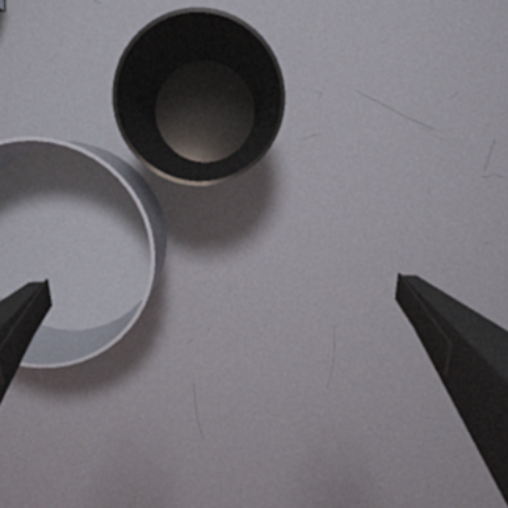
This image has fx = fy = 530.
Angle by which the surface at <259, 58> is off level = 83 deg
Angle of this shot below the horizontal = 80 deg
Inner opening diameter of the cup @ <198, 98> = 0.074 m
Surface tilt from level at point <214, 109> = 0 deg
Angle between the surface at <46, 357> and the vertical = 1 deg
